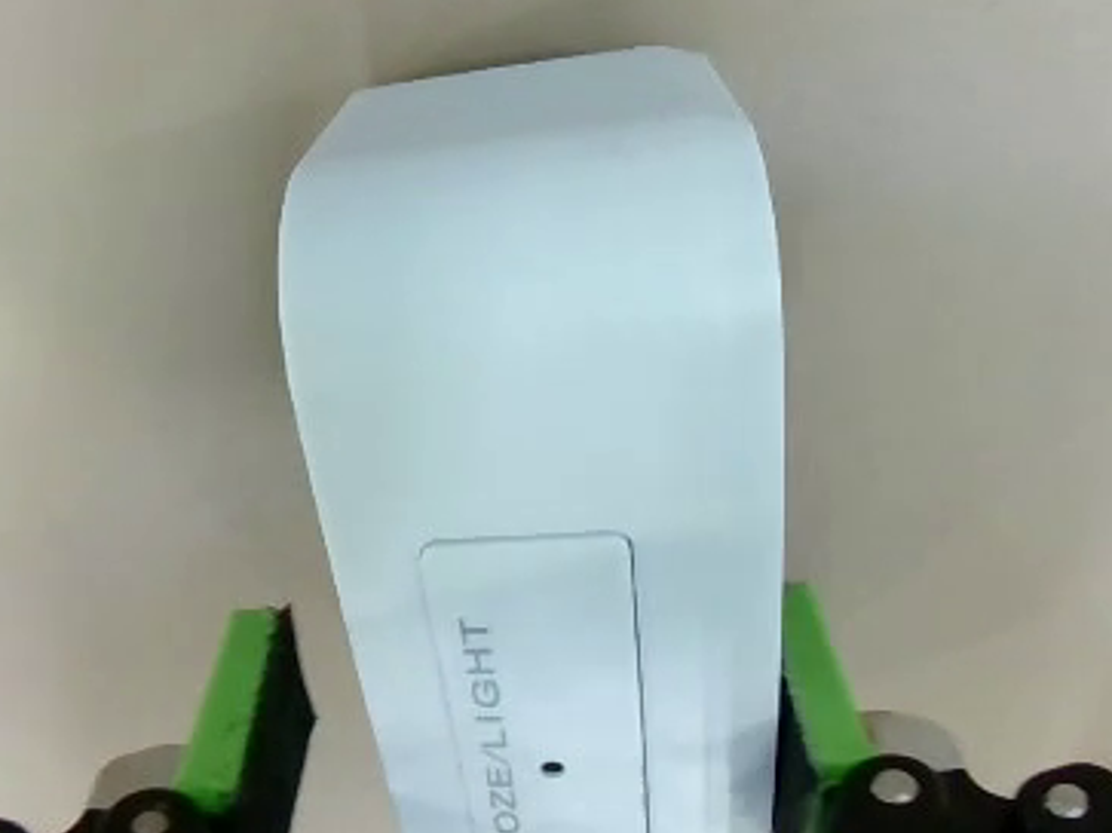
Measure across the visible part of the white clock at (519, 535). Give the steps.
True size: about 4.5 cm
Edges: (329, 548), (781, 518)
Size in the image = sqrt((781 - 329)^2 + (548 - 518)^2) = 453 px
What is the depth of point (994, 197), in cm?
16.0
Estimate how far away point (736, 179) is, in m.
0.097
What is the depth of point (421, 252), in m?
0.099
